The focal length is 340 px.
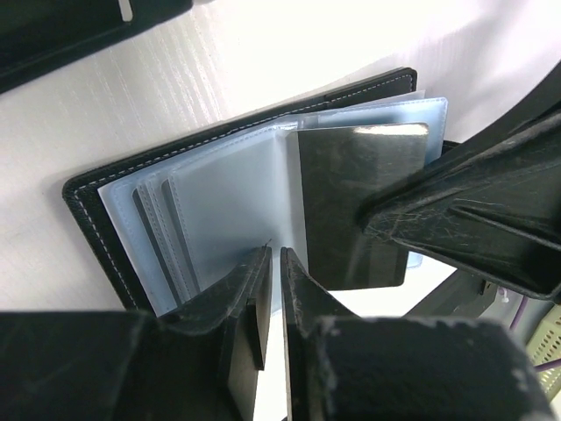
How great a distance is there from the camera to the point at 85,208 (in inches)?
4.15

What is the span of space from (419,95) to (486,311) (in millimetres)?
373

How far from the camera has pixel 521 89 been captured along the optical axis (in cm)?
24.2

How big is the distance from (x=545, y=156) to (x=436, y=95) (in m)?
0.085

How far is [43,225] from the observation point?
0.106 metres

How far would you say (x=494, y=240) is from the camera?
0.141 m

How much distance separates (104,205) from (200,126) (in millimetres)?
41

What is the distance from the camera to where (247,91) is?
0.413 feet

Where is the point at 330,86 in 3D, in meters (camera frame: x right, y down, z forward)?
(0.020, -0.054, 0.146)

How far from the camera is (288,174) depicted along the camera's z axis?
0.463ft

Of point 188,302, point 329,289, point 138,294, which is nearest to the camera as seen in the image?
point 188,302

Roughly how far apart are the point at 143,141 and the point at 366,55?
10.2cm

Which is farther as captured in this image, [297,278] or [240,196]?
[240,196]

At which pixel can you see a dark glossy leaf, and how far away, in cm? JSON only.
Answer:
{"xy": [351, 202], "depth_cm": 14.9}

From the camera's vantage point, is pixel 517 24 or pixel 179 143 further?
pixel 517 24

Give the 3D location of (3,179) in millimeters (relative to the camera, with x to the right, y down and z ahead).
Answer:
(-79, -10, 95)

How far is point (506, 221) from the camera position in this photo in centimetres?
13.6

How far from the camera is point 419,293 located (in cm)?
29.2
